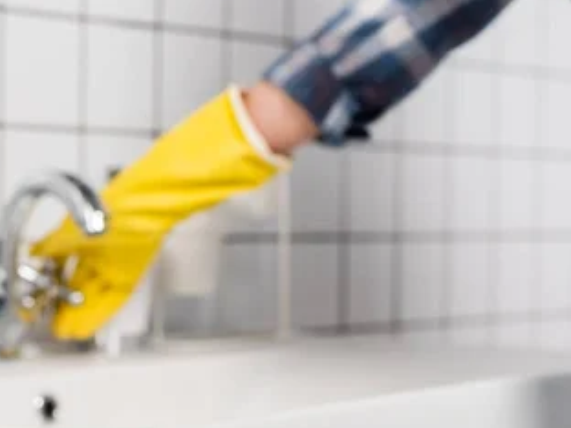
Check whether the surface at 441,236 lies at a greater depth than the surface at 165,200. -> yep
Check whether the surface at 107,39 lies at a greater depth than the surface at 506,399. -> yep
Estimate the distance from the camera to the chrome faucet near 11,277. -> 1.67 m
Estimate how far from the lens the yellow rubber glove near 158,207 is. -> 1.68 m
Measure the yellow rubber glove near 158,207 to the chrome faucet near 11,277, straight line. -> 0.13 m
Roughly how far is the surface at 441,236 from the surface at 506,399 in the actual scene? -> 0.74 m
